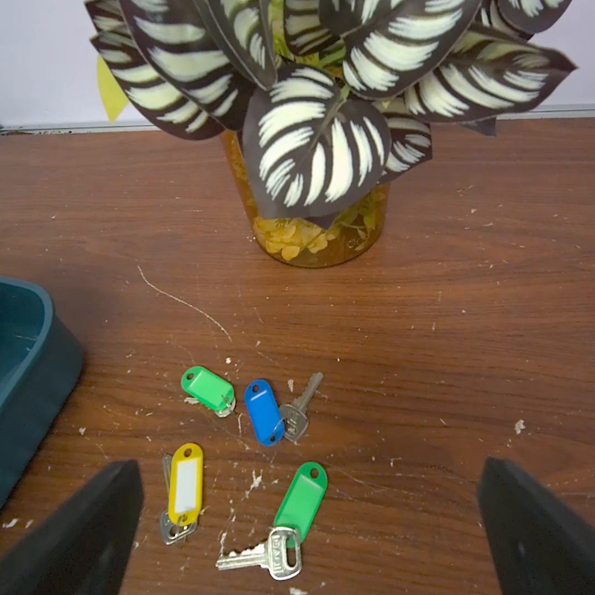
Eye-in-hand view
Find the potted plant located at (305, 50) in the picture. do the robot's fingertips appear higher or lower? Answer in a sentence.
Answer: The robot's fingertips are lower in the picture.
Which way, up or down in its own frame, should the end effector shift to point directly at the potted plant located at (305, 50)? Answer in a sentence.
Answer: To aim directly at the potted plant located at (305, 50), the end effector must shift, in its own frame, up.
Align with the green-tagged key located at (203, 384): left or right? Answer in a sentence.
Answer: The green-tagged key located at (203, 384) is positioned to the gripper's left.
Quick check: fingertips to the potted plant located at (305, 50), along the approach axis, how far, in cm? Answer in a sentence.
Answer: Ignoring sideways offset, the potted plant located at (305, 50) is ahead of the fingertips along the approach axis by 11.4 centimeters.
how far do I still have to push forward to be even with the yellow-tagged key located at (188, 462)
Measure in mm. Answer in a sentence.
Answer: The axial distance from the jaws to the yellow-tagged key located at (188, 462) is 122 millimeters.
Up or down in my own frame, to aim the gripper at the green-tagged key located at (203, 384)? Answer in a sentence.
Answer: In the gripper frame, pointing straight at the green-tagged key located at (203, 384) requires the gripper to move down.
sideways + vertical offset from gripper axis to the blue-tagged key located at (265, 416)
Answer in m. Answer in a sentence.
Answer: The sideways and vertical offset from the gripper's axis to the blue-tagged key located at (265, 416) is 0.026 meters to the left and 0.131 meters down.
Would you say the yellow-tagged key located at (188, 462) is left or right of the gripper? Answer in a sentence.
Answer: In the photo, the yellow-tagged key located at (188, 462) is found to the left of the gripper.
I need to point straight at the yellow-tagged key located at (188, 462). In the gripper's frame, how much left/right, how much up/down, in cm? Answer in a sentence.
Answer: The in-plane displacement from the gripper axis to the yellow-tagged key located at (188, 462) amounts to 8.1 centimeters to the left and 14.9 centimeters down.
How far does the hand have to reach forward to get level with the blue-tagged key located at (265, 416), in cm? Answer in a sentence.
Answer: To be level with the blue-tagged key located at (265, 416), the gripper must still advance 14.6 centimeters.
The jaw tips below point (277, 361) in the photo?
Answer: Yes.
